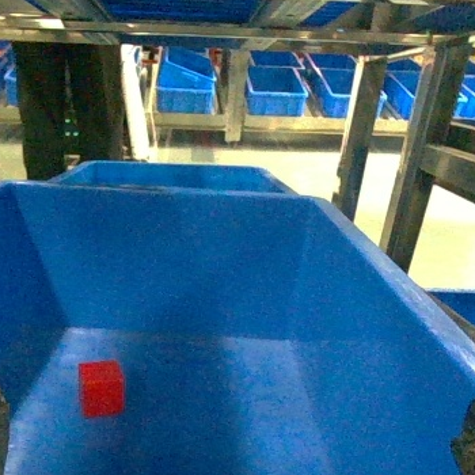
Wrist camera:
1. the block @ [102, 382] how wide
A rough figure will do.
0.04 m
